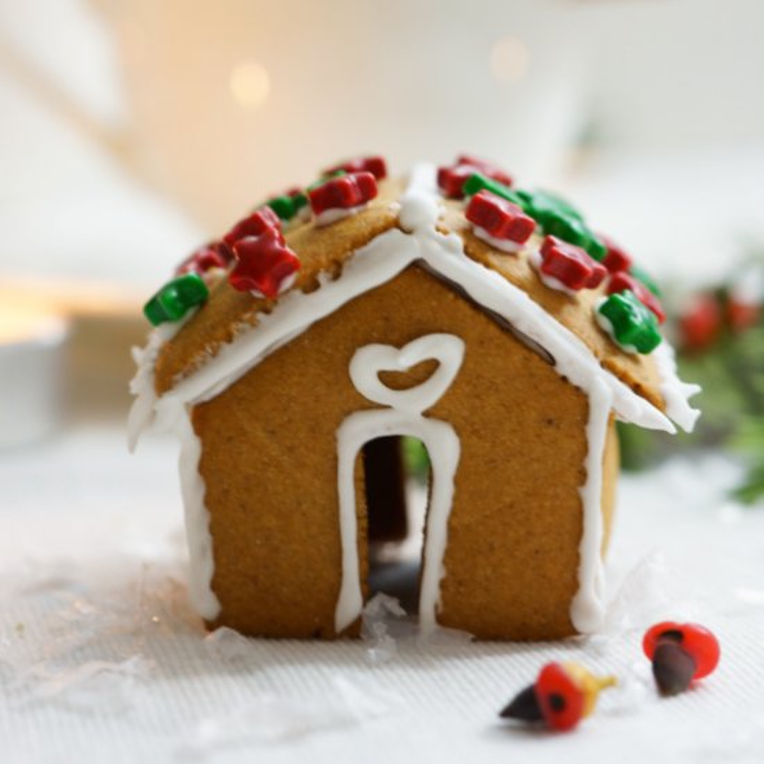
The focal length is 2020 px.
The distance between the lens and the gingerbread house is 27.8 centimetres.
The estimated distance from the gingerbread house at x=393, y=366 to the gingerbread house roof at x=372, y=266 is 1.4 centimetres.
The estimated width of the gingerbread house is 7.6 centimetres.
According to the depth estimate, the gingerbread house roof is 27.7 centimetres from the camera.
